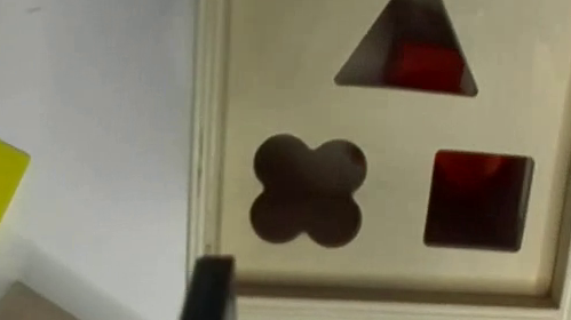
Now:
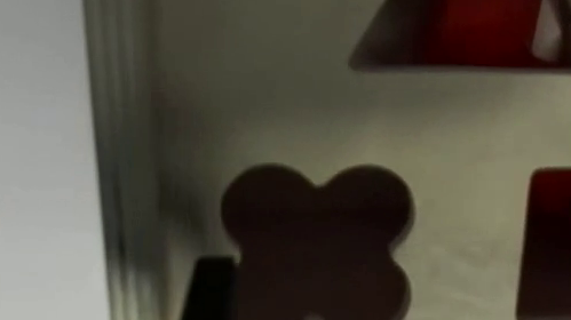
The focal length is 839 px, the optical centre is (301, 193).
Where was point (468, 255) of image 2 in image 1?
[397, 198]
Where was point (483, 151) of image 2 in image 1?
[408, 136]
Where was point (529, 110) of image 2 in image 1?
[435, 115]
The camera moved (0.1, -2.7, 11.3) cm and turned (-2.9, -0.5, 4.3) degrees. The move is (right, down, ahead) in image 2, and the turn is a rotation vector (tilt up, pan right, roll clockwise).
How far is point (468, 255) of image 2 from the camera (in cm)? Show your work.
Match in image 1: (397, 198)
Lens distortion: small
With the camera's turn undone = (397, 198) rotated by (2.9, 0.5, -4.3) degrees = (403, 148)
Shift in y = 148 - 255 = -107 px
Pixels from centre = 148 - 193 = -45 px
Depth = (focal length * move down - pixels from centre * move ahead) / shift = (839 * (-2.7) - (-45) * 11.3) / (-107) = (-2265.3 - (-508.5)) / (-107) = -1756.8 / (-107) = 16.4 cm
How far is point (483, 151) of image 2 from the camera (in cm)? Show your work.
Match in image 1: (408, 136)
Lens distortion: small
With the camera's turn undone = (408, 136) rotated by (2.9, 0.5, -4.3) degrees = (410, 85)
Shift in x = 410 - 483 = -73 px
Pixels from centre = 410 - 301 = 109 px
Depth = (focal length * move right - pixels from centre * move ahead) / shift = (839 * 0.1 - 109 * 11.3) / (-73) = (83.9 - 1231.7) / (-73) = -1147.8 / (-73) = 15.7 cm
